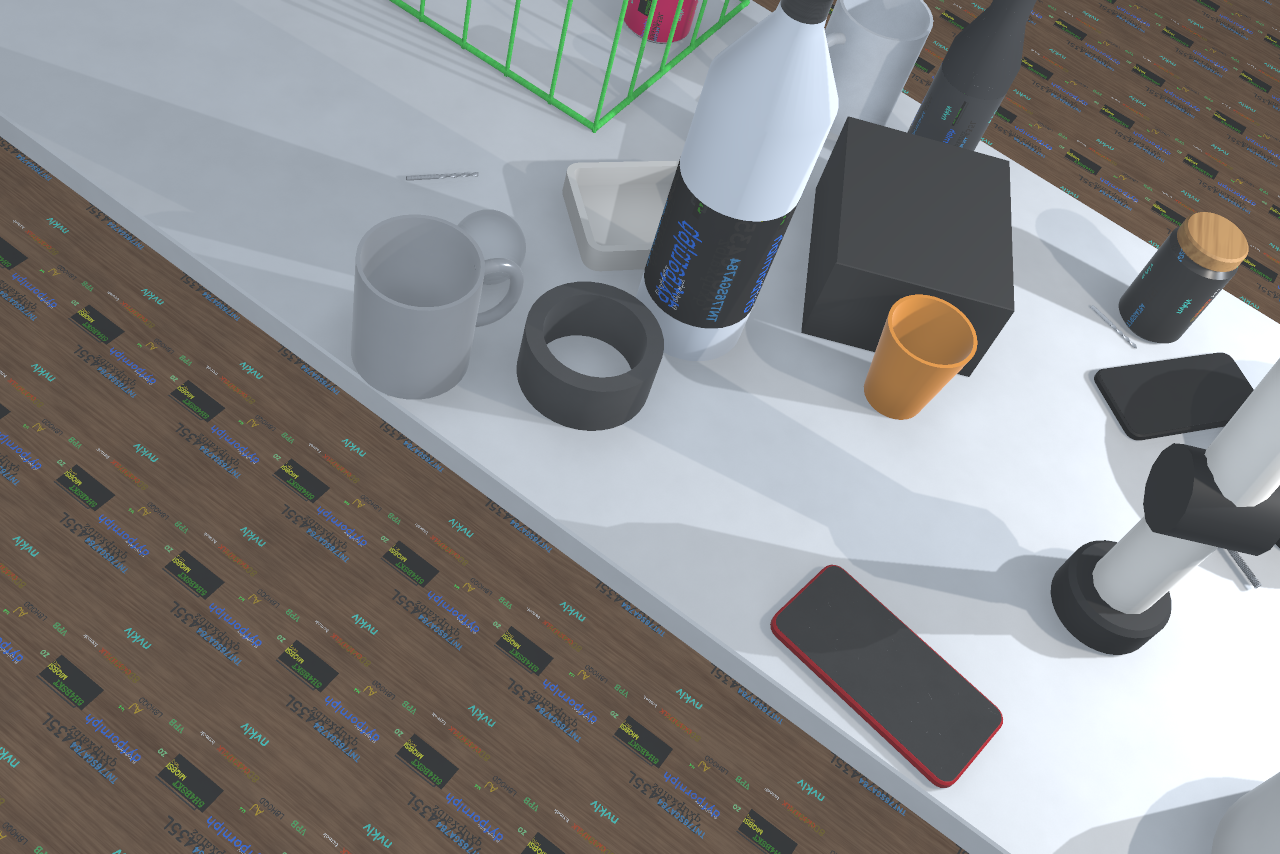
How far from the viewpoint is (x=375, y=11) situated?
1153 mm

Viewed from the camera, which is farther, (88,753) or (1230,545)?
(88,753)

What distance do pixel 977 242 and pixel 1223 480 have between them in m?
0.30

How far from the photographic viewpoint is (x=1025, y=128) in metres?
2.38

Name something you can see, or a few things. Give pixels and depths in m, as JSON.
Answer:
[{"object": "box", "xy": [908, 236], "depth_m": 1.004}, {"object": "bottle", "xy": [740, 179], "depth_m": 0.845}]

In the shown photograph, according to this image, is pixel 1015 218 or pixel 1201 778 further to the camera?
pixel 1015 218

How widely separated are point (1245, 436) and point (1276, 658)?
26.8 cm

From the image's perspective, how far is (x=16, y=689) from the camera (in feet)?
4.64

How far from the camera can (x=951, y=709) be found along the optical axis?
0.86m

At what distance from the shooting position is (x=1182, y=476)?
807mm

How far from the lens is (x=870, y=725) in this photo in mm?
847

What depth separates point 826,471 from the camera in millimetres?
963

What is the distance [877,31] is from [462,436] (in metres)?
0.58

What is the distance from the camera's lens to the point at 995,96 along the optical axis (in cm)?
107.6

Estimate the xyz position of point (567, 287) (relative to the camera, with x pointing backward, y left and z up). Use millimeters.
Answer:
(-948, 53, 102)

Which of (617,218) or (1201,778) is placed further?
(617,218)

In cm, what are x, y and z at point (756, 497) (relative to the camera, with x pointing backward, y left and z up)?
(-93.6, -8.4, -5.1)

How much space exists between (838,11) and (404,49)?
38.0 cm
